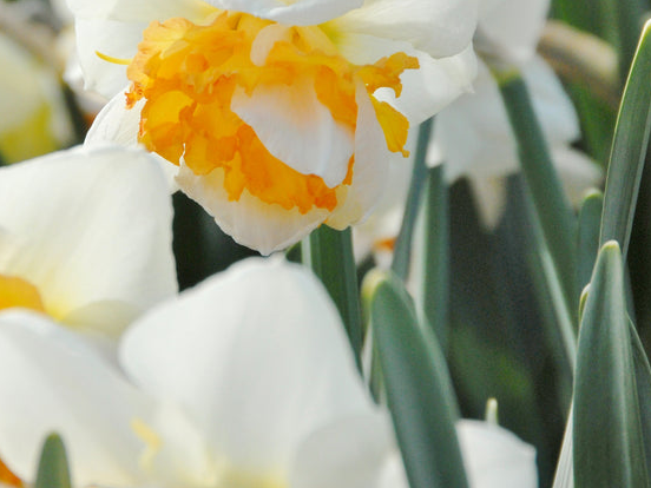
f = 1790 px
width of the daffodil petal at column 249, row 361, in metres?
Approx. 0.042 metres.

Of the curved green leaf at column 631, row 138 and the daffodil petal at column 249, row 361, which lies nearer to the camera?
The daffodil petal.

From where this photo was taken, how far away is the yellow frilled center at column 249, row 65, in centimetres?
Approx. 36.7 centimetres.

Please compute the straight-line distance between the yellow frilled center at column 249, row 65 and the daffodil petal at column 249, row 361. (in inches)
Approx. 3.1 inches.

